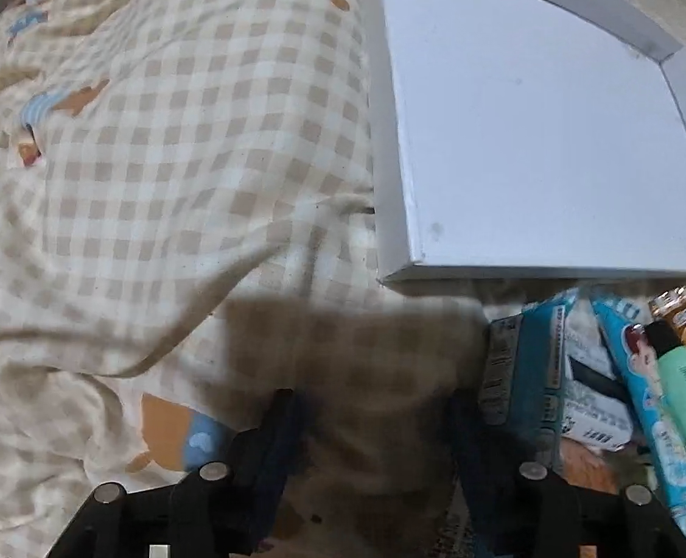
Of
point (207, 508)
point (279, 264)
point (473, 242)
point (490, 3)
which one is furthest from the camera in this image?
point (490, 3)

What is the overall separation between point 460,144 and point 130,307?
0.454 feet

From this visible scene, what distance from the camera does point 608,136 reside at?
0.16 meters

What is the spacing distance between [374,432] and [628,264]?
115 millimetres

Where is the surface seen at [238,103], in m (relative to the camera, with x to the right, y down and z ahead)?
(-0.037, -0.062, 0.119)

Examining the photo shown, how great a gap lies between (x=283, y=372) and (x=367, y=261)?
0.156 ft

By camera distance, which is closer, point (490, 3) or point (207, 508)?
point (207, 508)

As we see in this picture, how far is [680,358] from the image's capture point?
0.13 metres

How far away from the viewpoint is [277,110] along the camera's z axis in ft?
0.39

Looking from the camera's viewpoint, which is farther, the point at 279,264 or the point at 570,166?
the point at 570,166

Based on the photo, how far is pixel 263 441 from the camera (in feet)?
0.28

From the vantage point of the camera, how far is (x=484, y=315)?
5.34 inches

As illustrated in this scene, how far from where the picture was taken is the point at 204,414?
4.34 inches

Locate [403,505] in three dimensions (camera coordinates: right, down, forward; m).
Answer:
(0.018, 0.072, 0.102)

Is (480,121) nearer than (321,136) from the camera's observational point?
No

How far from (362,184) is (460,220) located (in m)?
0.04

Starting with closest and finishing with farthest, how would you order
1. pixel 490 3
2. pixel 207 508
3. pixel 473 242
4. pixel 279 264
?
pixel 207 508
pixel 279 264
pixel 473 242
pixel 490 3

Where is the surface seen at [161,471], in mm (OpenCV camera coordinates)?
(-64, 64, 105)

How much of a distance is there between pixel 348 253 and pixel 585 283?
118 mm

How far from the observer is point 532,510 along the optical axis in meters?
0.06

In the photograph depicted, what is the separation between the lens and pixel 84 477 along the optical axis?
0.11 meters

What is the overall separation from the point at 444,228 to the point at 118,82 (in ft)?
0.49

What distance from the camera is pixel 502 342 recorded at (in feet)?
0.41
